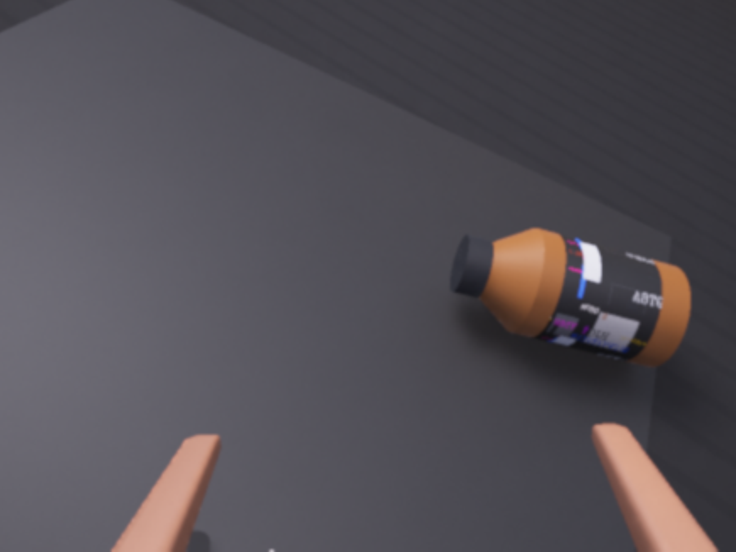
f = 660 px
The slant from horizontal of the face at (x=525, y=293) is 65 deg.
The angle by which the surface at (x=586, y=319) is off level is 68 deg.
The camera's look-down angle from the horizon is 48 deg.
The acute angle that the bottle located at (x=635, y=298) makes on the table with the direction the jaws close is 7 deg.
